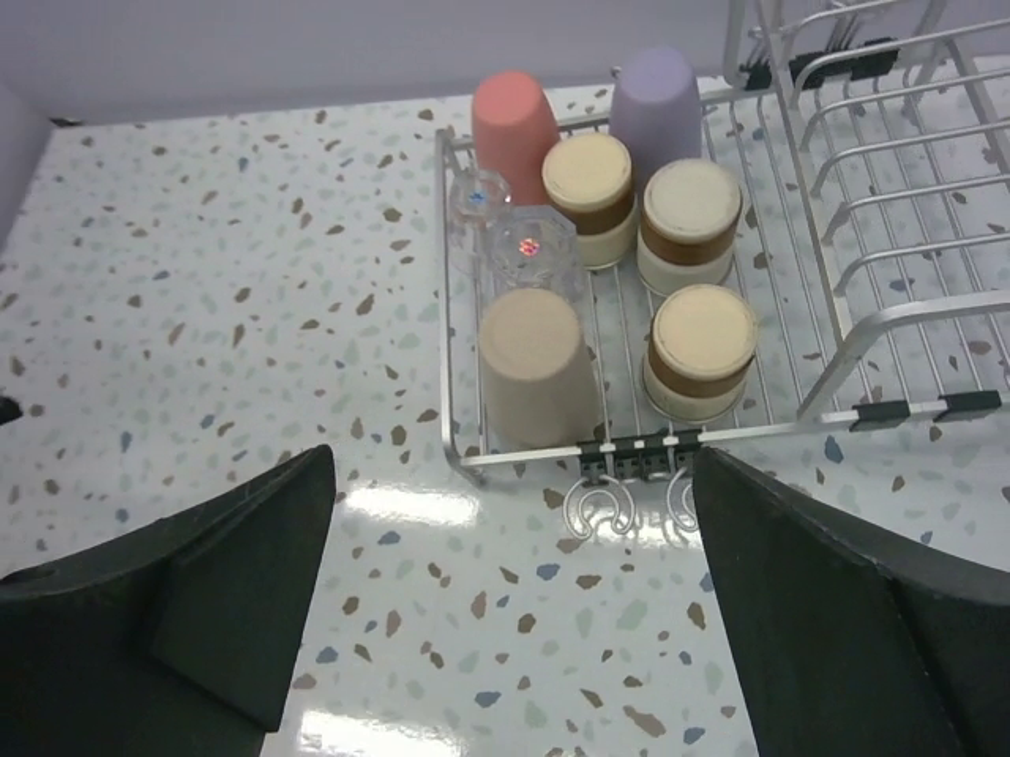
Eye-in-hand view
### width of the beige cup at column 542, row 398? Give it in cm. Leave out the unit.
6.6

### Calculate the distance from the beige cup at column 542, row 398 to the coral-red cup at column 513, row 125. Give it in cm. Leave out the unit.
20.9

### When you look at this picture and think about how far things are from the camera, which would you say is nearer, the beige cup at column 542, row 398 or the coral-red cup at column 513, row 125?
beige cup

